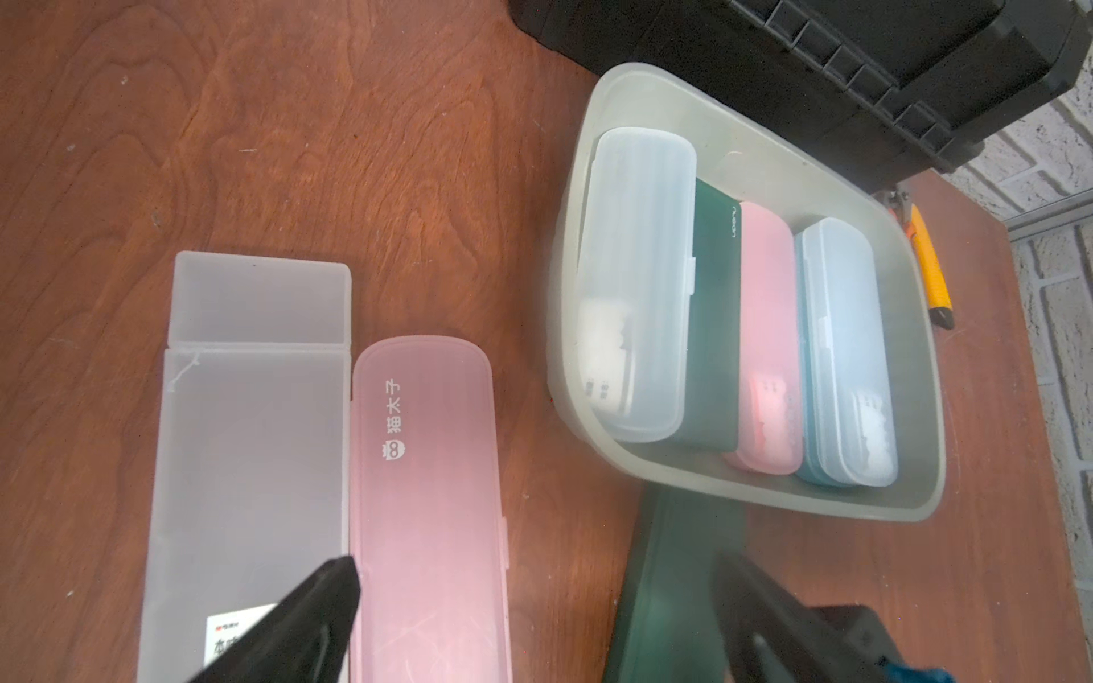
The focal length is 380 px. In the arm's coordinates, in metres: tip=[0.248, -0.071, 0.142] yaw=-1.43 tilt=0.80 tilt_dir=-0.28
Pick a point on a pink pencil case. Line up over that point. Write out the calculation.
Pink pencil case: pixel (427, 522)
Spot straight below the gripper: (451, 509)
Gap right in the image ≈ -0.013 m
Gap up in the image ≈ -0.004 m
Image right, in the arm's axes = (cos(yaw), sin(yaw)) = (cos(-1.43), sin(-1.43)) = (0.140, -0.990)
Image up, in the arm's axes = (-sin(yaw), cos(yaw)) = (0.990, 0.140)
Move = gap right × image right + gap up × image up = -0.013 × (0.140, -0.990) + (-0.004) × (0.990, 0.140) = (-0.006, 0.012) m
New position = tip + move = (0.248, -0.071) + (-0.006, 0.012) = (0.242, -0.059) m
Distance to move = √((-0.006)² + 0.012²) = 0.013 m
Lined up to begin with (within 0.02 m)? 0.013 < 0.02, so yes
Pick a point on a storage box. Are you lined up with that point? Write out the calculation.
Storage box: pixel (749, 162)
Spot straight below the gripper: (451, 509)
Gap right in the image ≈ 0.228 m
Gap up in the image ≈ 0.246 m
Image right, in the arm's axes = (cos(yaw), sin(yaw)) = (cos(-1.43), sin(-1.43)) = (0.140, -0.990)
Image up, in the arm's axes = (-sin(yaw), cos(yaw)) = (0.990, 0.140)
Move = gap right × image right + gap up × image up = 0.228 × (0.140, -0.990) + 0.246 × (0.990, 0.140) = (0.275, -0.191) m
New position = tip + move = (0.248, -0.071) + (0.275, -0.191) = (0.523, -0.262) m
Distance to move = √(0.275² + (-0.191)²) = 0.335 m
Lined up (within 0.02 m)? 0.335 ≥ 0.02, so no
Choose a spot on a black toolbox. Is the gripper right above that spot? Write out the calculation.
Black toolbox: pixel (886, 83)
Spot straight below the gripper: (451, 509)
Gap right in the image ≈ 0.285 m
Gap up in the image ≈ 0.273 m
Image right, in the arm's axes = (cos(yaw), sin(yaw)) = (cos(-1.43), sin(-1.43)) = (0.140, -0.990)
Image up, in the arm's axes = (-sin(yaw), cos(yaw)) = (0.990, 0.140)
Move = gap right × image right + gap up × image up = 0.285 × (0.140, -0.990) + 0.273 × (0.990, 0.140) = (0.310, -0.244) m
New position = tip + move = (0.248, -0.071) + (0.310, -0.244) = (0.558, -0.315) m
Distance to move = √(0.310² + (-0.244)²) = 0.395 m
Lined up (within 0.02 m)? 0.395 ≥ 0.02, so no
